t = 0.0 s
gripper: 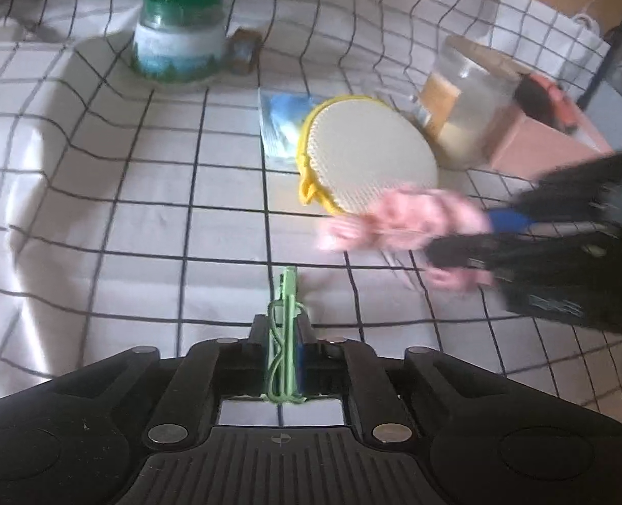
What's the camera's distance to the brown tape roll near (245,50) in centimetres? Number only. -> 30.1
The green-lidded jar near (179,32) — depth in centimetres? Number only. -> 24.0
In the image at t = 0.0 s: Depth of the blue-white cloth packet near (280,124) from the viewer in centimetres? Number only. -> 27.7
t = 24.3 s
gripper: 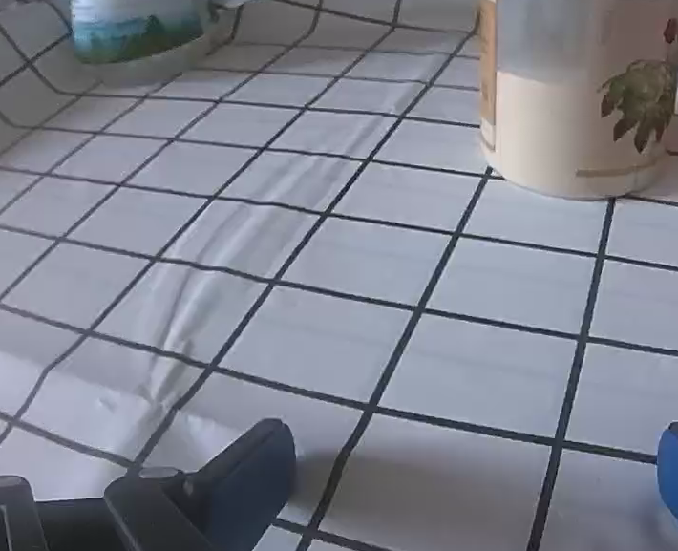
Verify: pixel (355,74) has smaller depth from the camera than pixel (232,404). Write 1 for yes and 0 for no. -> 0
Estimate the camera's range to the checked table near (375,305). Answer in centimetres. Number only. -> 20.4
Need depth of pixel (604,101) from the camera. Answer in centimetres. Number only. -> 20.7
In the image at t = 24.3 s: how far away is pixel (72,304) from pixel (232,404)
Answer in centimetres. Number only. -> 7.8
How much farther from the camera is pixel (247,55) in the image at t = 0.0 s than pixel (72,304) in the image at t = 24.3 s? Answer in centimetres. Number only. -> 7.9
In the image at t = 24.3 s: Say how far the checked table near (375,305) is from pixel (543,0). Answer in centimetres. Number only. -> 10.3
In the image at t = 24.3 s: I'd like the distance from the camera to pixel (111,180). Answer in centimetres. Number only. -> 28.7
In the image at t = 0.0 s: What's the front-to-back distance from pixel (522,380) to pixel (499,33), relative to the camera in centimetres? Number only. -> 23.9
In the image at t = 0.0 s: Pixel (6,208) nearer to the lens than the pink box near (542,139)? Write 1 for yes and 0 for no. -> 1
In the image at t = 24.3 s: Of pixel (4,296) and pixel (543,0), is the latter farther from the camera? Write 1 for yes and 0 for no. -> 0
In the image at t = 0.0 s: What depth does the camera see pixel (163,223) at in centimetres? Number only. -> 20.8
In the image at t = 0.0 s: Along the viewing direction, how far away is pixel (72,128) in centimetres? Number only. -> 21.1
